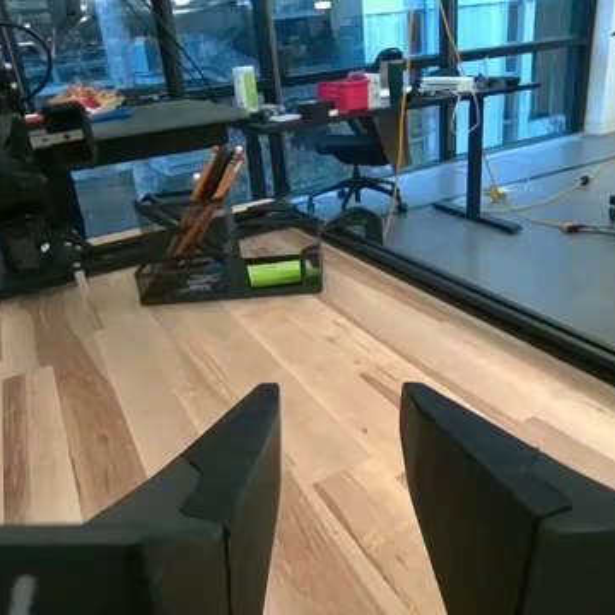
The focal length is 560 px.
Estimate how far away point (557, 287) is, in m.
2.387
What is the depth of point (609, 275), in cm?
245.5
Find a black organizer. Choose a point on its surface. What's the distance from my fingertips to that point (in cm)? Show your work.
Where the fingertips would meet: pixel (352, 401), depth ≈ 10.9 cm
Black organizer: pixel (200, 275), depth ≈ 61.5 cm
Forward = object depth - fingertip depth = 61.5 - 10.9 = 50.6 cm
Right of the fingertips ≈ -11.9 cm
Down from the fingertips ≈ -5.3 cm
Distance = sqrt(forward^2 + right^2 + down^2) = sqrt(50.6^2 + (-11.9)^2 + (-5.3)^2) = 52.2 cm
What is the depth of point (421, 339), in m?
0.480
